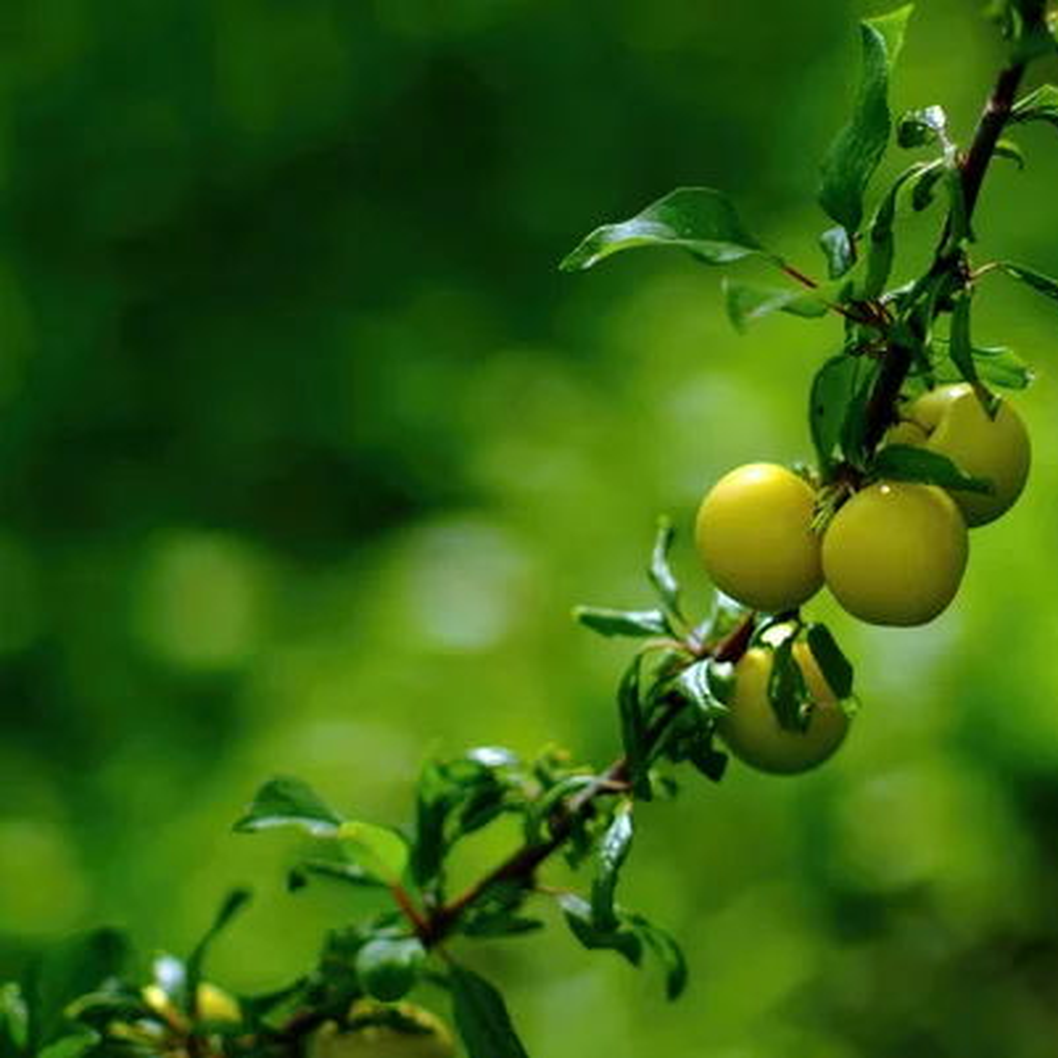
depth of the green leaf at column 676, row 228: 53.3 centimeters
range to the round fruit at column 761, row 536: 55.2 centimeters
the spot at pixel column 803, row 518 z-depth: 55.7 centimeters
the green leaf at column 676, row 228 ↔ the round fruit at column 761, row 536 distance: 6.3 centimeters
distance from camera to the spot at pixel column 858, row 423: 54.0 centimeters
lens-to-spot at pixel column 787, row 579 distance: 55.7 centimeters
the spot at pixel column 906, row 426 depth estimate: 56.1 centimeters
3D distance between the spot at pixel column 787, row 579 and the spot at pixel column 906, row 426: 3.8 centimeters
